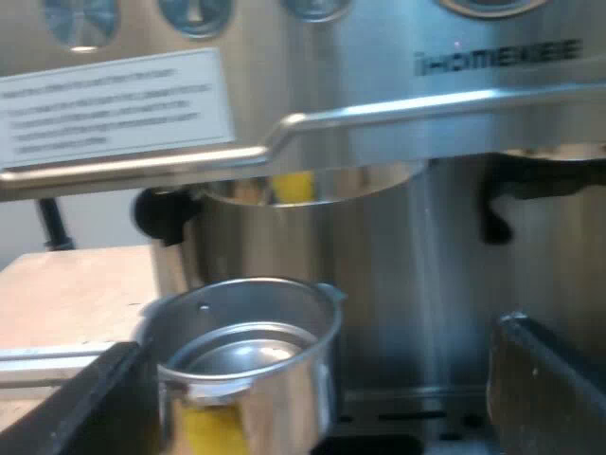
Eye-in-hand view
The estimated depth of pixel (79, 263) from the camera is 0.699 meters.
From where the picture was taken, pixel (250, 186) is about 0.189 meters away.
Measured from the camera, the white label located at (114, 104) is 0.158 meters away.
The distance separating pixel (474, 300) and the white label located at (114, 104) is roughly 0.213 meters.
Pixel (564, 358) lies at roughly 0.087 meters from the camera.
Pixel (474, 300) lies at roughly 0.304 meters from the camera.
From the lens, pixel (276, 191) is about 0.185 meters away.
